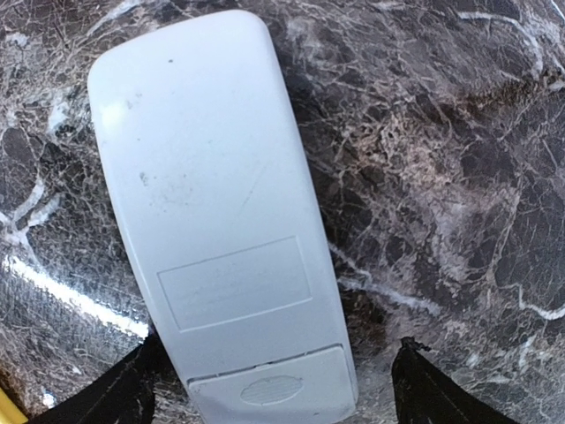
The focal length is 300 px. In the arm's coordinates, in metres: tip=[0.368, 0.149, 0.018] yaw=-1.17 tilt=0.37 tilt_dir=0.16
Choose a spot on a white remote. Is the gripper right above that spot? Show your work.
White remote: at (208, 180)
Going straight down, the gripper lands at: (275, 366)
Gap right in the picture: about -0.017 m
Gap up in the picture: about 0.062 m
Picture right, in the arm's axes = (cos(yaw), sin(yaw)) = (cos(-1.17), sin(-1.17)) = (0.390, -0.921)
Picture up, in the arm's axes = (-sin(yaw), cos(yaw)) = (0.921, 0.390)
Move = gap right * picture right + gap up * picture up = -0.017 * (0.390, -0.921) + 0.062 * (0.921, 0.390) = (0.050, 0.040) m
Goal = tip + move = (0.368, 0.149) + (0.050, 0.040) = (0.418, 0.189) m
Distance to move = sqrt(0.050^2 + 0.040^2) = 0.064 m
Lined up (within 0.02 m)? 0.064 >= 0.02, so no
